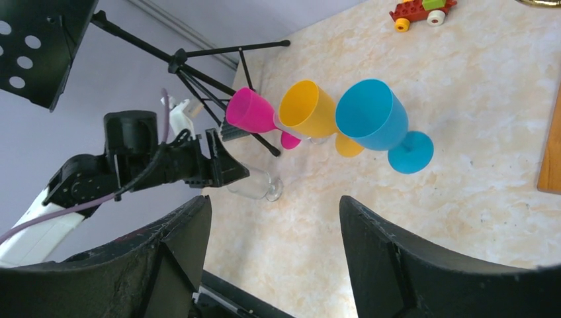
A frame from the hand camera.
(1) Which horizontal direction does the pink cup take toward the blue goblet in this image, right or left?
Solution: right
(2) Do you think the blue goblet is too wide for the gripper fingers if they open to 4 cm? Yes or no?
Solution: yes
